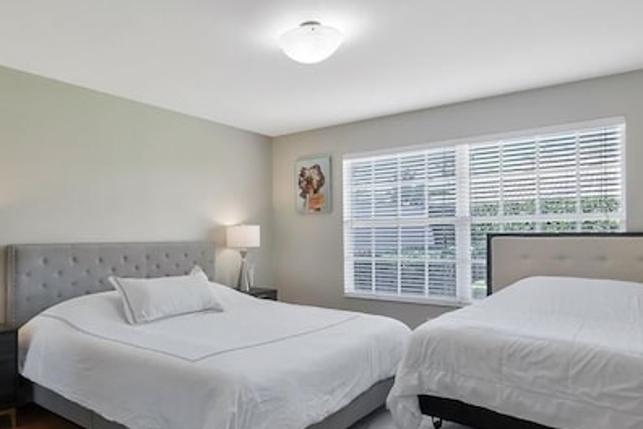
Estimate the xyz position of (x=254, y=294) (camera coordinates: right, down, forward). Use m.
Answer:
(-0.71, 0.83, 4.77)

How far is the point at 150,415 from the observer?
2.08 metres

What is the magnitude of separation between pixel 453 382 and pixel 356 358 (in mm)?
533

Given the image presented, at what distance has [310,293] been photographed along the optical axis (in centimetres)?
546

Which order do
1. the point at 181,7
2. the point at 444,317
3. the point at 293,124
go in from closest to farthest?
the point at 181,7, the point at 444,317, the point at 293,124

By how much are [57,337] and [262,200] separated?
320 centimetres

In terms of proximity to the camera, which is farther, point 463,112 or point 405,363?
point 463,112

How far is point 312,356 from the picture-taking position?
7.97 ft

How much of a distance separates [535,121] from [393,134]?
48.6 inches

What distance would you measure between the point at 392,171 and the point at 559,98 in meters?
1.52

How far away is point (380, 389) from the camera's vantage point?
10.1ft

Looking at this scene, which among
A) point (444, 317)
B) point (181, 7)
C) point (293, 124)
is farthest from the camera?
point (293, 124)

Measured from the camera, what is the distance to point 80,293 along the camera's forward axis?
3418 millimetres

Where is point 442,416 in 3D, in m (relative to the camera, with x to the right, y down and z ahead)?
(0.66, 1.15, 2.76)

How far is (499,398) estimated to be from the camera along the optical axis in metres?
2.57

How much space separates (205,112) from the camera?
4588 millimetres

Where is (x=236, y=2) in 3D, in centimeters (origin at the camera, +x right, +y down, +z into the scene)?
(-45, -109, 246)

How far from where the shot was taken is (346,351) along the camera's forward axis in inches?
104

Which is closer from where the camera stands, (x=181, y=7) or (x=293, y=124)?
(x=181, y=7)

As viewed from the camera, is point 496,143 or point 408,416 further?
point 496,143

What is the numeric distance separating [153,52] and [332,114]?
2.17 metres

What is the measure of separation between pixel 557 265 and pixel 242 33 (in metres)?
3.06

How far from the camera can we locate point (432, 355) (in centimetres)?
278
